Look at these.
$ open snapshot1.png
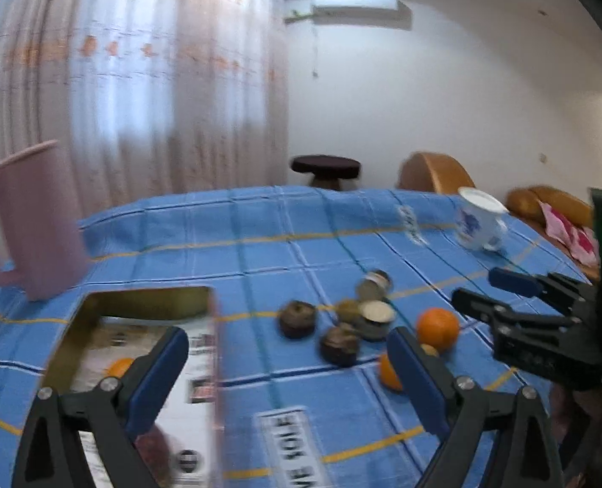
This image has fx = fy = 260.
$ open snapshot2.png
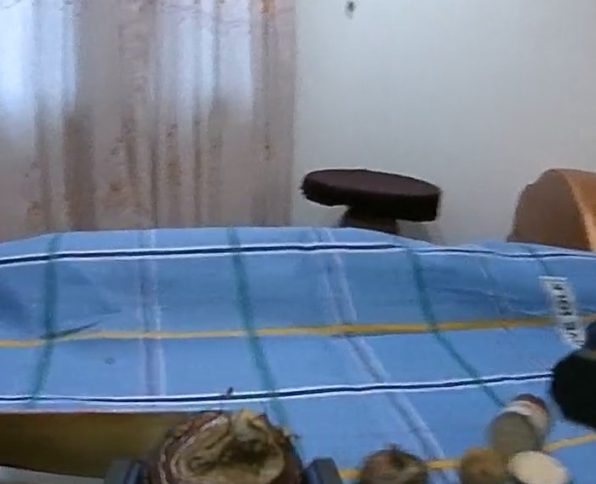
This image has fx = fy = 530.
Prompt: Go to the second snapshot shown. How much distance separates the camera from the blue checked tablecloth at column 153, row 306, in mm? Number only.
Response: 394

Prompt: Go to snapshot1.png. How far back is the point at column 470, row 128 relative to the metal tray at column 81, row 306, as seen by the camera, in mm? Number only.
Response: 1812

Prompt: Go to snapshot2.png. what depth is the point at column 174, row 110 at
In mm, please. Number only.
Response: 1686

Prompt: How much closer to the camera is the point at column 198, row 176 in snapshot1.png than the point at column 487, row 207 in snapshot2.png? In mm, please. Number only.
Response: 1189

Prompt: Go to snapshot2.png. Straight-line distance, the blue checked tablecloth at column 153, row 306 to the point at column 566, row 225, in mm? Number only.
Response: 1418

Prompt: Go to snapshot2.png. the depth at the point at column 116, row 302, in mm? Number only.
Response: 389

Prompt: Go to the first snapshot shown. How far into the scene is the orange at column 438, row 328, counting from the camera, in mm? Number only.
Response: 209

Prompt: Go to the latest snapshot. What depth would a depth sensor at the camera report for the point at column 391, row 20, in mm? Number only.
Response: 2430

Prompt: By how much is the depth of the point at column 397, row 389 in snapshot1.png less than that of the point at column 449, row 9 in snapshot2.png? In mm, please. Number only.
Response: 2164

